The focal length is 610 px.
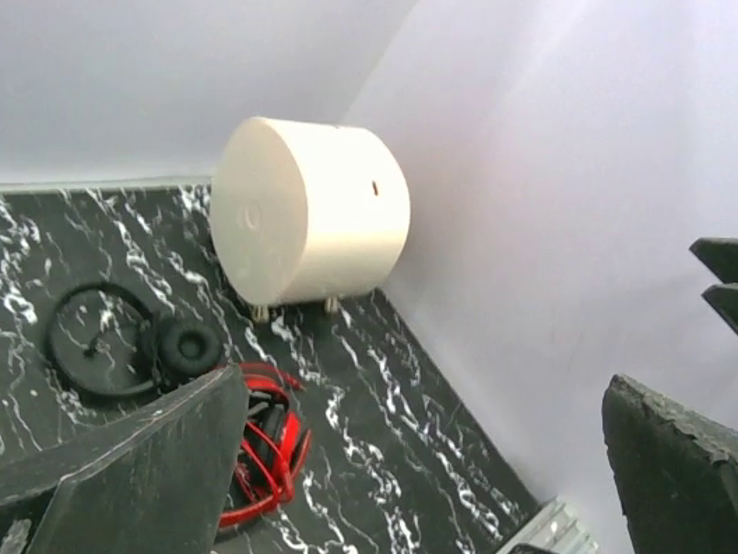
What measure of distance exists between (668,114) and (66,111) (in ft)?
2.502

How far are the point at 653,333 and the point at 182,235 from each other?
0.680 metres

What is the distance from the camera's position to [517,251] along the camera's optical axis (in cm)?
91.1

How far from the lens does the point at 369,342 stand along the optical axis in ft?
3.152

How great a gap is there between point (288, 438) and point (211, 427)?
560 mm

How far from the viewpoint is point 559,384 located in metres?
0.890

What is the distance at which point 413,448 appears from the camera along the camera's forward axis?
85.7cm

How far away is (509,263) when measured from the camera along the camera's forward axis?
3.029ft

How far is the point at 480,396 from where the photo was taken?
979 millimetres

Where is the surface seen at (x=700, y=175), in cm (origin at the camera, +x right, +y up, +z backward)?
(41.6, 12.7, -72.2)

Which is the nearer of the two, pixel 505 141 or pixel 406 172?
pixel 505 141

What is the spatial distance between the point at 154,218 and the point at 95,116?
0.152 meters

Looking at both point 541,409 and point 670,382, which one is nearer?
point 670,382

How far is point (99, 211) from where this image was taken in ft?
2.831

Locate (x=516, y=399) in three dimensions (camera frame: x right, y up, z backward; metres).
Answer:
(0.238, -0.197, -0.946)

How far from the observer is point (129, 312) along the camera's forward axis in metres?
0.776

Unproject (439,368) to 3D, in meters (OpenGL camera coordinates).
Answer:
(0.121, -0.154, -1.005)

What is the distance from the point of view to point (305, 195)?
72.3 centimetres

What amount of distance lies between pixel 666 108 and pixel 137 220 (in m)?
0.728

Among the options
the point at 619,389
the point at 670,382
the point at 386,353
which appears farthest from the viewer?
the point at 386,353

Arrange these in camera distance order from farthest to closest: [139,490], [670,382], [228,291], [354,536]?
[228,291] → [670,382] → [354,536] → [139,490]

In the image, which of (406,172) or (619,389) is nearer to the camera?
(619,389)

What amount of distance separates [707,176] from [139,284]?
2.414ft
